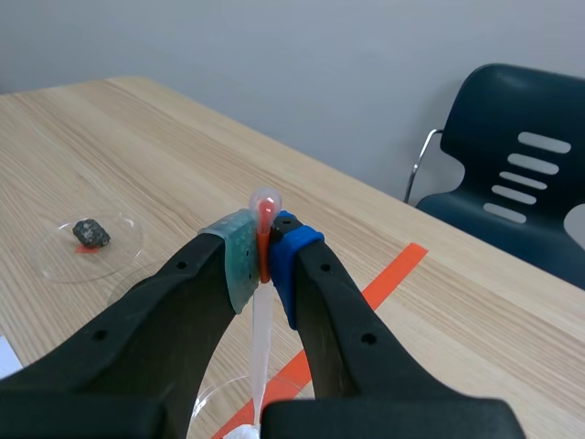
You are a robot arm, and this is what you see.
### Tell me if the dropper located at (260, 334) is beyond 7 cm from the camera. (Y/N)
Y

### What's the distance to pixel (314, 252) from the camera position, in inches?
3.8

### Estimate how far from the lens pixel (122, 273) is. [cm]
31.0

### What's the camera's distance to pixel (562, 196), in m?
0.864

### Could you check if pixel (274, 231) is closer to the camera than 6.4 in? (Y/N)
Y

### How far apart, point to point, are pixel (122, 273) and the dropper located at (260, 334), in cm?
22.2

